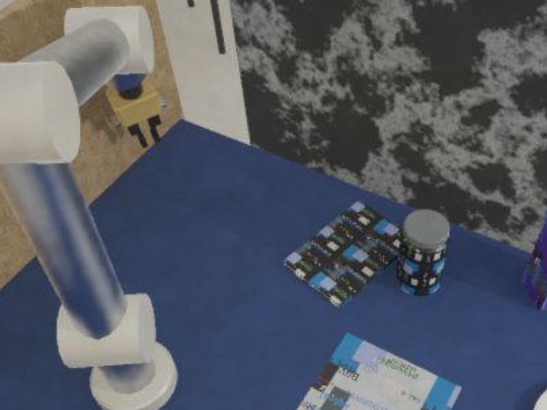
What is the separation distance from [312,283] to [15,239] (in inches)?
20.43

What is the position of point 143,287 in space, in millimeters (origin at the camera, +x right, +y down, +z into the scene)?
(-227, 147, 1170)

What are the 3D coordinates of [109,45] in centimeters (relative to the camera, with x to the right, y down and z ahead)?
(-21.4, -20.9, 91.9)

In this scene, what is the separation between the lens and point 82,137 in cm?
124.0

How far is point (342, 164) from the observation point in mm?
1670

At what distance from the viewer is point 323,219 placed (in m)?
1.25

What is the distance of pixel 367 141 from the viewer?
1.56m

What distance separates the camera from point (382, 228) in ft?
3.95

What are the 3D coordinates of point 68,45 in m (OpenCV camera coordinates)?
(-0.239, -0.186, 0.827)

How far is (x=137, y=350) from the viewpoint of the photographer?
88.2 cm

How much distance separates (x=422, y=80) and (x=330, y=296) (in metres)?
0.53

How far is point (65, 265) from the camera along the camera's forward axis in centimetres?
77.9

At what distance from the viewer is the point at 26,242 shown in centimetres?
120.8

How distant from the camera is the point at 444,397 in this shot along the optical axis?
971 millimetres
